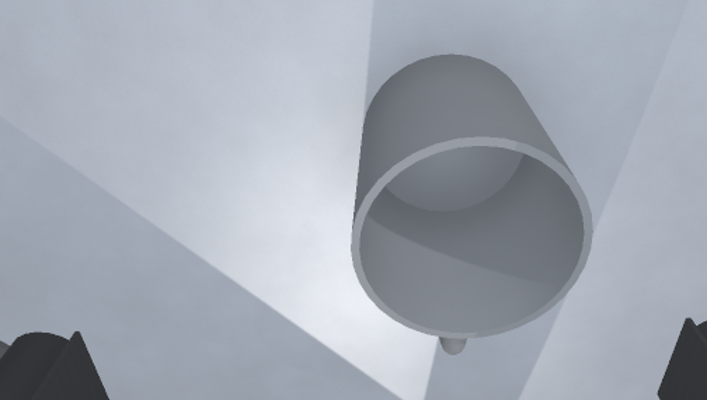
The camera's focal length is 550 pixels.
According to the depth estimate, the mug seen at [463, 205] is 0.29 m from the camera.
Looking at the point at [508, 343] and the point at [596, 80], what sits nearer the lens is the point at [596, 80].
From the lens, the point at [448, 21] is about 0.25 m away.
